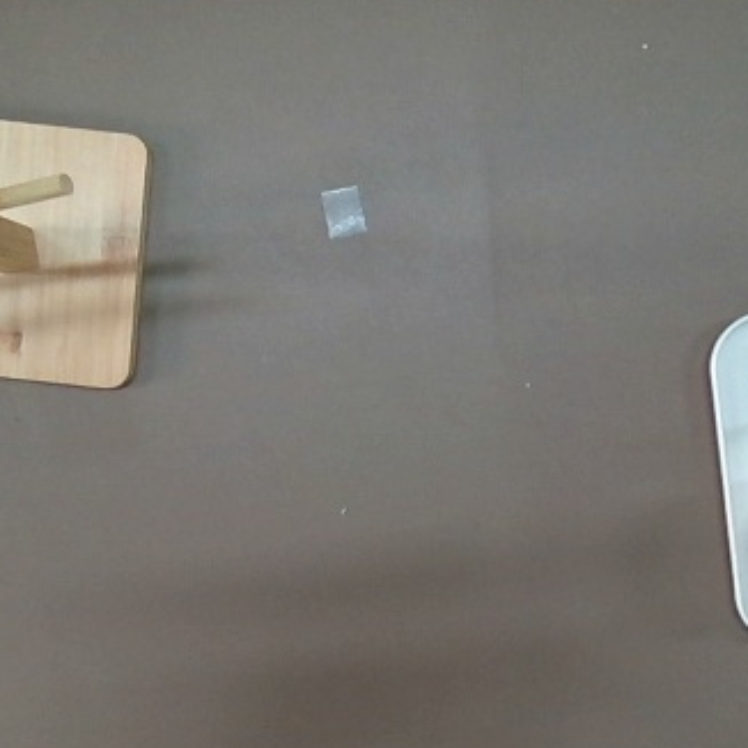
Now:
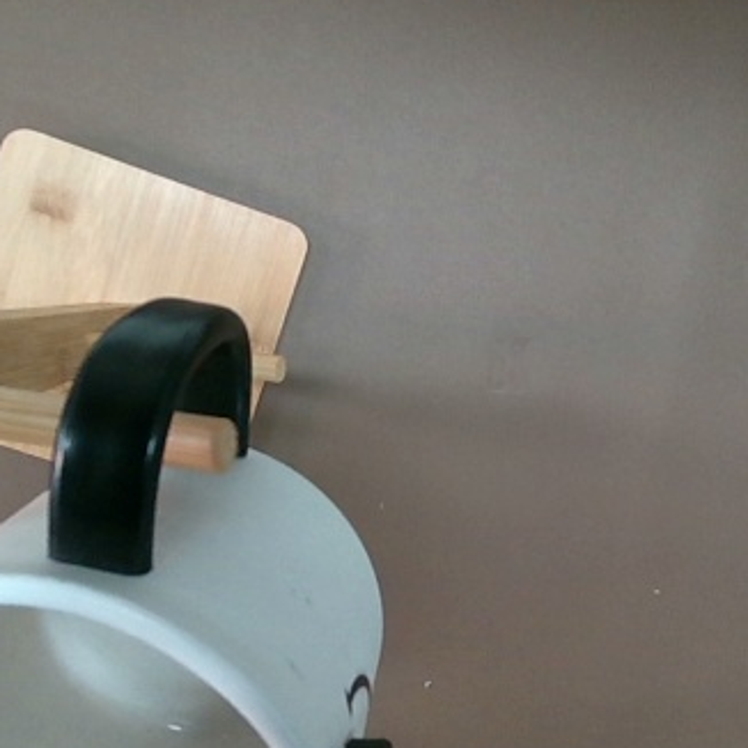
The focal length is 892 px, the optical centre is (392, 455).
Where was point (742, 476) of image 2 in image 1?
[576, 262]
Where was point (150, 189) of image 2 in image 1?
[12, 134]
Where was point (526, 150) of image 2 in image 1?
[310, 28]
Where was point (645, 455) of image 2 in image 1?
[482, 263]
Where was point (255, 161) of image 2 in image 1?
[93, 94]
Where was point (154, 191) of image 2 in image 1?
[16, 135]
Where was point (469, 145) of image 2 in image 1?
[261, 37]
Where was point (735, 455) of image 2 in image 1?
[564, 245]
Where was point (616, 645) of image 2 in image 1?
[502, 441]
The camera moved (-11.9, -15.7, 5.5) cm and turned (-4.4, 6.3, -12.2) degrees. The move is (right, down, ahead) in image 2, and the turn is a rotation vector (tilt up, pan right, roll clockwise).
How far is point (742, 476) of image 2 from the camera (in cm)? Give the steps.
Same point in image 1: (576, 262)
Lens distortion: small
Corrected for the turn = (576, 262) rotated by (4.4, -6.3, 12.2) degrees = (522, 227)
Parallax in y = 227 − 476 = -249 px
Pixels from centre = 227 − 455 = -228 px
Depth = (focal length × move down − pixels from centre × move ahead) ÷ parallax = (892 × (-15.7) − (-228) × 5.5) ÷ (-249) = (-14004.4 − (-1254)) ÷ (-249) = -12750.4 ÷ (-249) = 51.2 cm
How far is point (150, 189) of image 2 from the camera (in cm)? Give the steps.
Same point in image 1: (12, 134)
Lens distortion: small
Corrected for the turn = (12, 134) rotated by (4.4, -6.3, 12.2) degrees = (-33, -56)
Parallax in y = -56 − 189 = -245 px
Pixels from centre = -56 − 455 = -511 px
Depth = (focal length × move down − pixels from centre × move ahead) ÷ parallax = (892 × (-15.7) − (-511) × 5.5) ÷ (-245) = (-14004.4 − (-2810.5)) ÷ (-245) = -11193.9 ÷ (-245) = 45.7 cm
